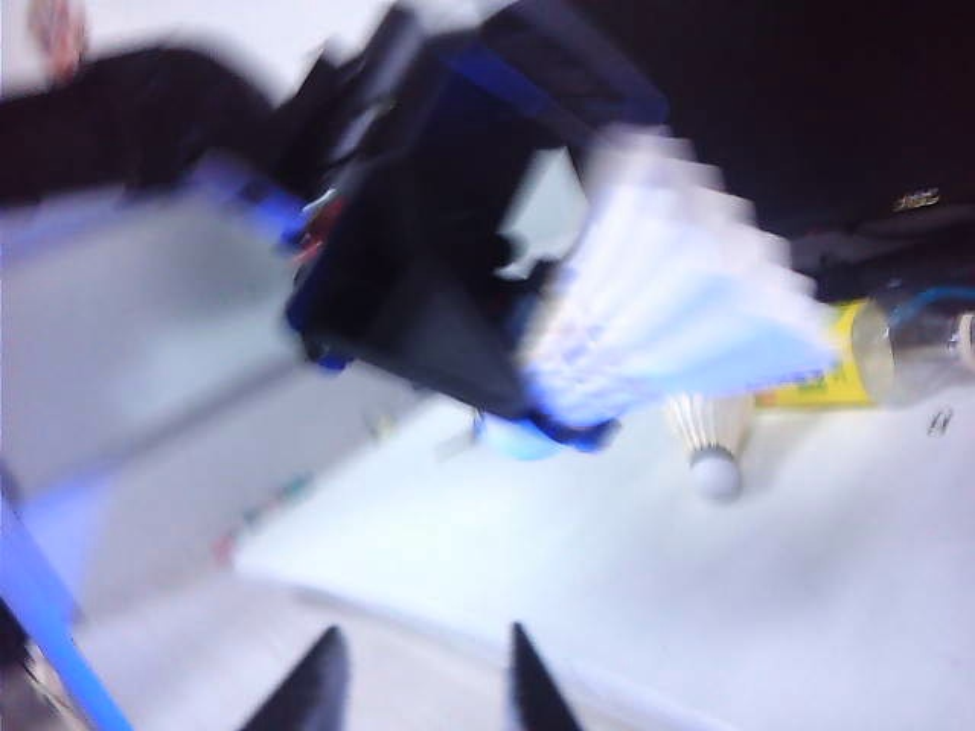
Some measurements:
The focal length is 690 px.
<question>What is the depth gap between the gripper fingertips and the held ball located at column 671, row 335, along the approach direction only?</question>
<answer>2.5 inches</answer>
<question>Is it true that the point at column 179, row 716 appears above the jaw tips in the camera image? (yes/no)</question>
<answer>No</answer>
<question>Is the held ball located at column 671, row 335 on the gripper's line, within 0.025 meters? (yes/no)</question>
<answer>No</answer>
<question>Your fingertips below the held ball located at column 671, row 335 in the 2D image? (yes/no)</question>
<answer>Yes</answer>
